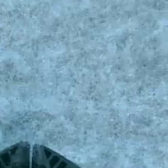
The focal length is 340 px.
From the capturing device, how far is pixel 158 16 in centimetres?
14.8

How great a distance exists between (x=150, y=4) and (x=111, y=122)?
5.3cm

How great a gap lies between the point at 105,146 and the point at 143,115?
0.02m

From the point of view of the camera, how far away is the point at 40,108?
0.14 metres

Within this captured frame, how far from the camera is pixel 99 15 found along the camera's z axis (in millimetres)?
148

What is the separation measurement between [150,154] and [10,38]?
7.6cm

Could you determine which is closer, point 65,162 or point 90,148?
point 65,162

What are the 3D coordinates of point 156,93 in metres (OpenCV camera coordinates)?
(0.029, 0.004, 0.142)

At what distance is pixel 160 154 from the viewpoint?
13.8 cm

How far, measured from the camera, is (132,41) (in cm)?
14.6

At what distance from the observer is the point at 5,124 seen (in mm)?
139

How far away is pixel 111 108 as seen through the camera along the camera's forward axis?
0.462 feet

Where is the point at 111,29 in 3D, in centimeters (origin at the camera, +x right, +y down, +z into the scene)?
(1.1, -2.3, 14.7)

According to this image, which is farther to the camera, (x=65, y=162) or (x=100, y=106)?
(x=100, y=106)

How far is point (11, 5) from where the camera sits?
14.9cm

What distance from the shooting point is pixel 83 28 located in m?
0.15

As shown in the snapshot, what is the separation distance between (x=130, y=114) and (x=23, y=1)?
68 millimetres

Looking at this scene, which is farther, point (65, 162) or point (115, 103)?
point (115, 103)

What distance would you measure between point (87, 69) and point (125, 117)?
0.03 meters

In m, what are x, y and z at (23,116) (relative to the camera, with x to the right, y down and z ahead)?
(-0.025, 0.013, 0.139)

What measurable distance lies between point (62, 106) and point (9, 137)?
2.6cm
